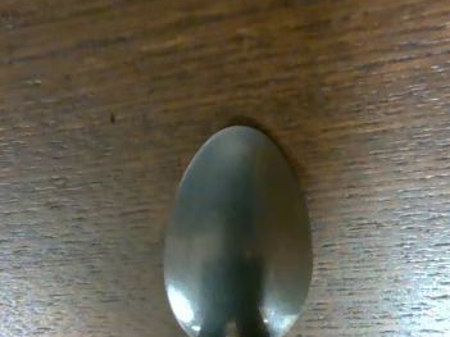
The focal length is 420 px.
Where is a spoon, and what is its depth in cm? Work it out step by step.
Position in the image: (237, 244)
Endpoints: (166, 284), (308, 284)
Span in pixels = 308 - 166 = 142 px
Physical span ≈ 2.9 cm
Distance = focal length × physical span / span in pixels = 420 × 2.9 / 142 = 8.6 cm
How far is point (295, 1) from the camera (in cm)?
6.5
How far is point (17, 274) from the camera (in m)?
0.095
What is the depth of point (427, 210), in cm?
7.6
